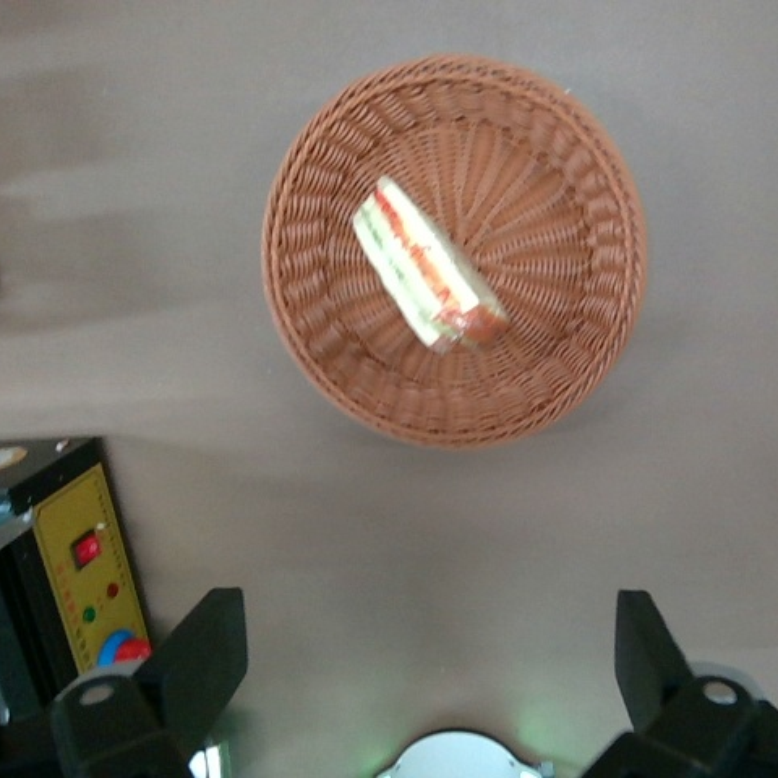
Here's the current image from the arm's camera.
Q: Verify: TCP axis passes within 2 in of the sandwich. Reply YES or NO.
A: NO
Q: Does aligning the hand with the basket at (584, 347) involve moving right? Reply YES or NO.
A: YES
Q: Distance from the jaw tips to the sandwich along the approach axis? (in inches)
A: 11
Q: How far ahead of the fingertips, along the gripper's axis, is the basket? (in inches)
A: 14
